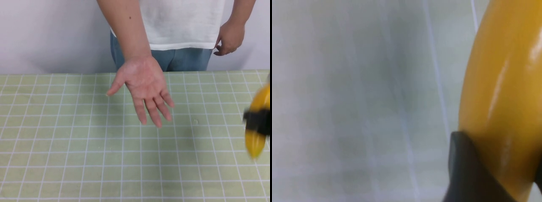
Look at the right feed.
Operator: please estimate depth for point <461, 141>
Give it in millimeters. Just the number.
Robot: 101
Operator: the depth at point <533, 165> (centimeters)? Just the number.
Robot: 10.6
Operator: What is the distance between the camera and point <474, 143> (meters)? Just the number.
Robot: 0.103
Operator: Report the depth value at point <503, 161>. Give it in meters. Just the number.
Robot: 0.100
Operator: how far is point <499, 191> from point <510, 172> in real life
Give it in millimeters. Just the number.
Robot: 37
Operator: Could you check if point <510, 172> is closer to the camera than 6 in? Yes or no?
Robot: Yes
